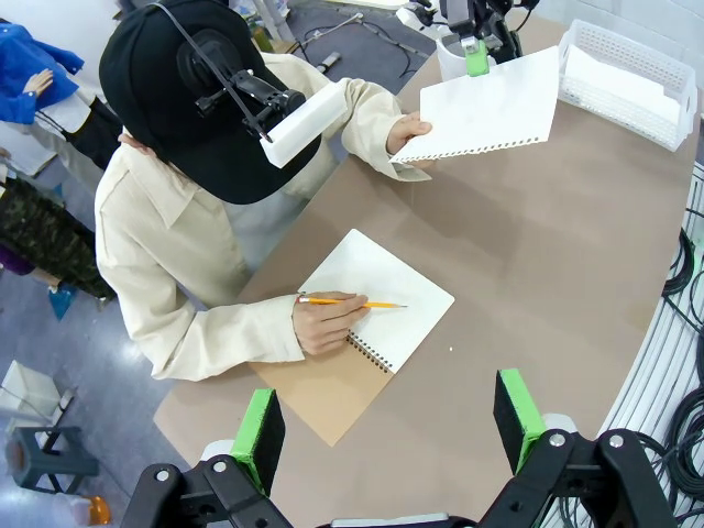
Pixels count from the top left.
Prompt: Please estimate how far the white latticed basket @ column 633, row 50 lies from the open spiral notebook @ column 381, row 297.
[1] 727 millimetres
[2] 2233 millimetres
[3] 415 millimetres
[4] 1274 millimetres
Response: [1]

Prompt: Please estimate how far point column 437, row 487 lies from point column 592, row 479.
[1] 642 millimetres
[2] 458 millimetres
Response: [2]

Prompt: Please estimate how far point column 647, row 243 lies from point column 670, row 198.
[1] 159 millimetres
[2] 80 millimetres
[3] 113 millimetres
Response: [3]

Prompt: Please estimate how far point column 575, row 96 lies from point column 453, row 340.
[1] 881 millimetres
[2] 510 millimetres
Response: [2]

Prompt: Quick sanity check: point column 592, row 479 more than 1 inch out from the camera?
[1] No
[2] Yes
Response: [2]

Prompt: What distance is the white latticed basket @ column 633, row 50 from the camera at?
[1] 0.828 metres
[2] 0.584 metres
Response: [2]

